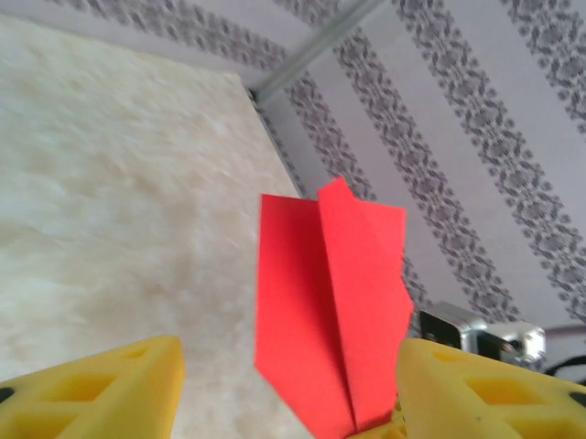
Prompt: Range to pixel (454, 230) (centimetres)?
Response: 66.1 cm.

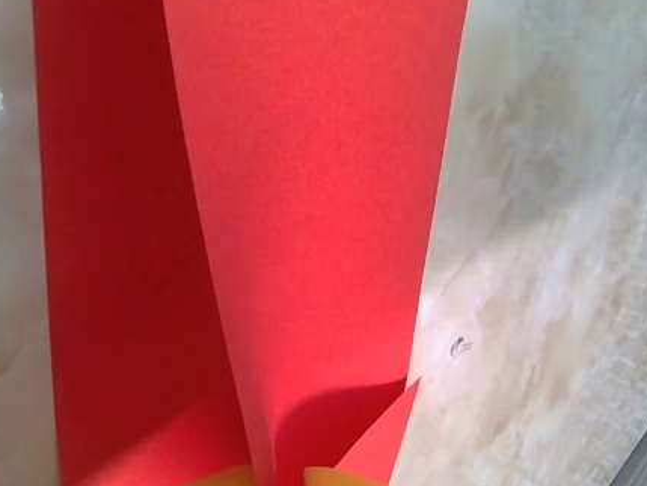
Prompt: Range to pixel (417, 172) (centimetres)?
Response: 14.2 cm.

